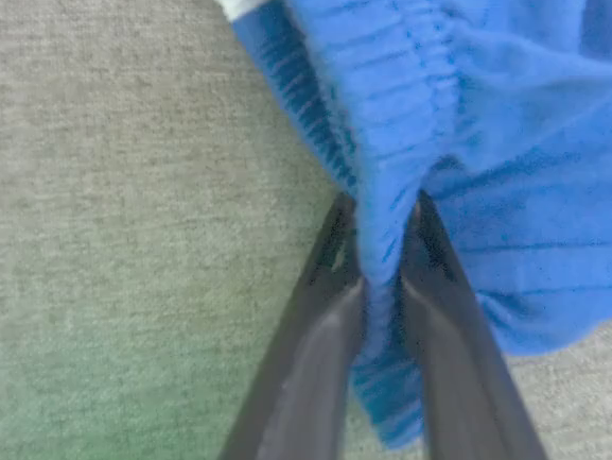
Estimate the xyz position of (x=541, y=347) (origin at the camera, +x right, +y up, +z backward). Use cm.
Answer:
(4.6, -2.3, -10.0)

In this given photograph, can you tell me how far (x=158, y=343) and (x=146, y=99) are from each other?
1.65 inches

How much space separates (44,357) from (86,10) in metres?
0.059

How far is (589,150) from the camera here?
9.6 cm

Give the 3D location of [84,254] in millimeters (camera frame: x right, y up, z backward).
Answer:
(-37, -4, -92)

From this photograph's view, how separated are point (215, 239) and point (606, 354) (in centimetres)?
8.0

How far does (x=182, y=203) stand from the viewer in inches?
3.65

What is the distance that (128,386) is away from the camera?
93mm

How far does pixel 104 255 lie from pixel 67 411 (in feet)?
0.086

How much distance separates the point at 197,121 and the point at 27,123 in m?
0.028

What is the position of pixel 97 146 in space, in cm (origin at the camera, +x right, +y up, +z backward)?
(-3.6, 1.5, -9.1)

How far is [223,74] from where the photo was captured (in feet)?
0.302

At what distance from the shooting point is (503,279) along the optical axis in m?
0.097

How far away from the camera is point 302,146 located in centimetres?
9.3

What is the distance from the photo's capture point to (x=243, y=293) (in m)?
0.094

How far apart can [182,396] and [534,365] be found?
66 mm

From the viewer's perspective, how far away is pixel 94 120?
0.298 feet

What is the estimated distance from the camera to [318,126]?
0.295 feet
